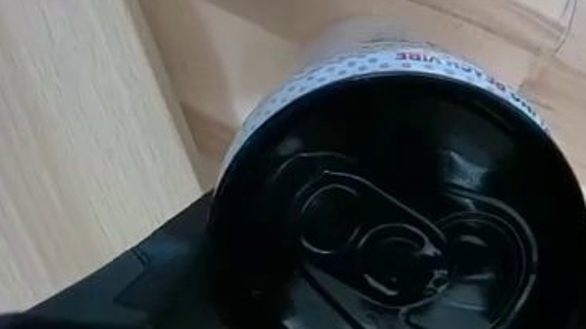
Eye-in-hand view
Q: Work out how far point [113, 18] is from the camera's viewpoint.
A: 18 cm
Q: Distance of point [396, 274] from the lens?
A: 8 cm
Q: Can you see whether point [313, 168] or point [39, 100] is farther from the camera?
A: point [39, 100]
